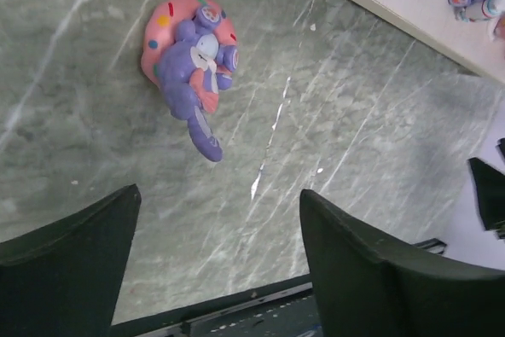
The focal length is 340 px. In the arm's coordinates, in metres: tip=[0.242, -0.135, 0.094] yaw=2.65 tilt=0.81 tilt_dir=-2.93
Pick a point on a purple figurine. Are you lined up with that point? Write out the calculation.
Purple figurine: pixel (189, 58)
Where the gripper would land if lowered vertically: (138, 140)
Offset right in the image ≈ 0.012 m
Offset up in the image ≈ 0.054 m
Image right, in the arm's axes = (cos(yaw), sin(yaw)) = (cos(2.65), sin(2.65)) = (-0.882, 0.472)
Image up, in the arm's axes = (-sin(yaw), cos(yaw)) = (-0.472, -0.882)
Move = offset right × image right + offset up × image up = 0.012 × (-0.882, 0.472) + 0.054 × (-0.472, -0.882) = (-0.036, -0.042) m
New position = tip + move = (0.242, -0.135) + (-0.036, -0.042) = (0.206, -0.177) m
Distance to move = √((-0.036)² + (-0.042)²) = 0.055 m
Lined up (within 0.02 m)? 0.055 ≥ 0.02, so no
